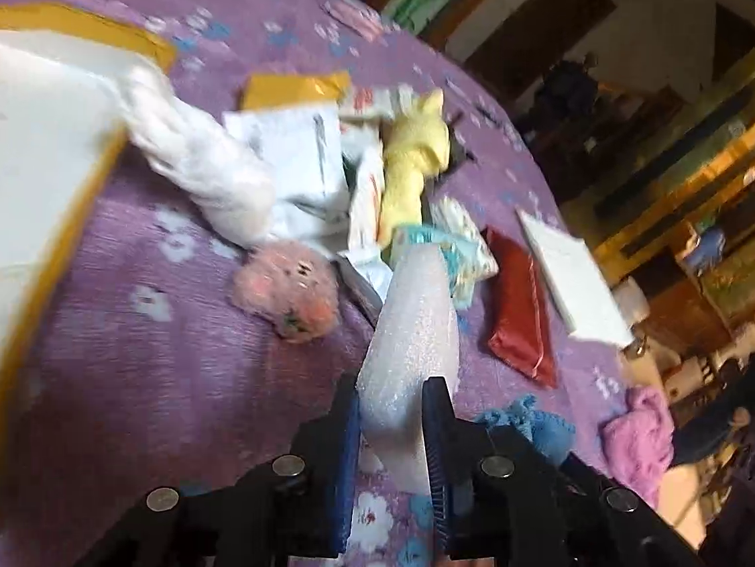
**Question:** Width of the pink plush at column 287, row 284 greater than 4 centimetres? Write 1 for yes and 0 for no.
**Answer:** 1

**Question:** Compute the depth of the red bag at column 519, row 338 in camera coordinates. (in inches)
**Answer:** 12.2 inches.

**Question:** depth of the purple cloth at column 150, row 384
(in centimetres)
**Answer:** 14.4 centimetres.

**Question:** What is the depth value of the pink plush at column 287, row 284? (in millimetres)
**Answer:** 196 millimetres.

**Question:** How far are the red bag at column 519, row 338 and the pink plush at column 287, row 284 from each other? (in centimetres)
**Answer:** 19.3 centimetres.

